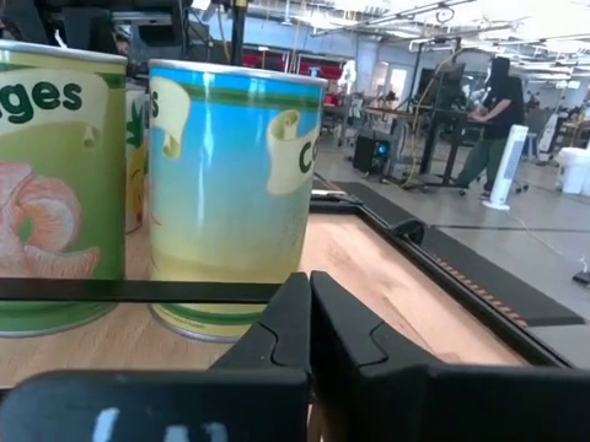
Estimate the camera's range to the blue can at pixel x=230, y=184.
About 0.158 m.
Estimate the camera's range to point x=103, y=334.
About 0.177 m.
Estimate the camera's range to point x=484, y=143.
About 5.014 m.
Estimate the camera's range to point x=167, y=310.
About 0.187 m.
Estimate the camera's range to point x=503, y=38.
About 5.277 m.
Estimate the camera's range to point x=524, y=339.
About 0.445 m.
